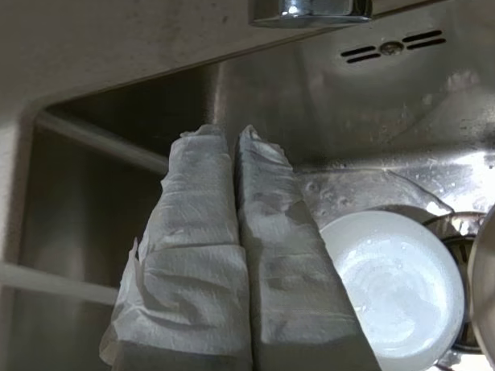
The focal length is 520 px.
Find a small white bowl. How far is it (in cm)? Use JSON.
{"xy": [391, 258], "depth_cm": 35.5}
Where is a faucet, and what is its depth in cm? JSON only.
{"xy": [331, 1], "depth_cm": 17.3}
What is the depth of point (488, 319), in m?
0.31
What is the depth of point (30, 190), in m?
0.35
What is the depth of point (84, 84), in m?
0.32
